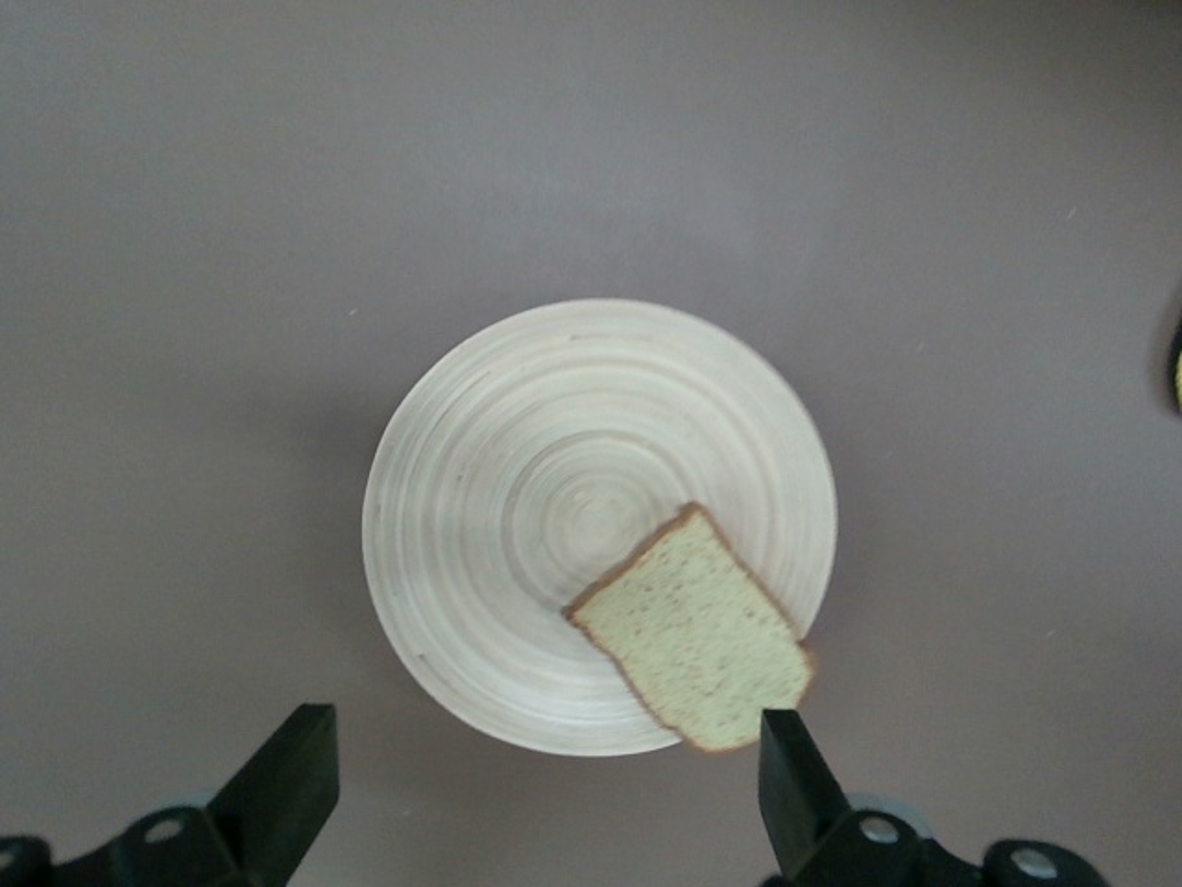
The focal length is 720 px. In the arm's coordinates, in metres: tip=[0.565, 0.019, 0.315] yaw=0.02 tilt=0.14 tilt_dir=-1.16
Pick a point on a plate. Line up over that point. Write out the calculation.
Plate: at (564, 433)
Going straight down, the gripper lands at: (554, 446)
Error right in the image ≈ 0.006 m
Error up in the image ≈ 0.009 m
Image right, in the arm's axes = (cos(yaw), sin(yaw)) = (cos(0.02), sin(0.02)) = (1.000, 0.020)
Image up, in the arm's axes = (-sin(yaw), cos(yaw)) = (-0.020, 1.000)
Move = error right * image right + error up * image up = 0.006 * (1.000, 0.020) + 0.009 * (-0.020, 1.000) = (0.006, 0.009) m
Goal = tip + move = (0.565, 0.019) + (0.006, 0.009) = (0.571, 0.028) m
Distance to move = sqrt(0.006^2 + 0.009^2) = 0.011 m
Lined up before moving (within 0.02 m)? 0.011 < 0.02, so yes
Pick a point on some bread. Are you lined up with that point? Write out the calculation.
Bread: at (699, 638)
Going straight down, the gripper lands at: (554, 446)
Error right in the image ≈ 0.089 m
Error up in the image ≈ -0.122 m
Image right, in the arm's axes = (cos(yaw), sin(yaw)) = (cos(0.02), sin(0.02)) = (1.000, 0.020)
Image up, in the arm's axes = (-sin(yaw), cos(yaw)) = (-0.020, 1.000)
Move = error right * image right + error up * image up = 0.089 * (1.000, 0.020) + (-0.122) * (-0.020, 1.000) = (0.091, -0.120) m
Goal = tip + move = (0.565, 0.019) + (0.091, -0.120) = (0.656, -0.101) m
Distance to move = sqrt(0.091^2 + (-0.120)^2) = 0.151 m
Lined up (within 0.02 m)? 0.151 >= 0.02, so no
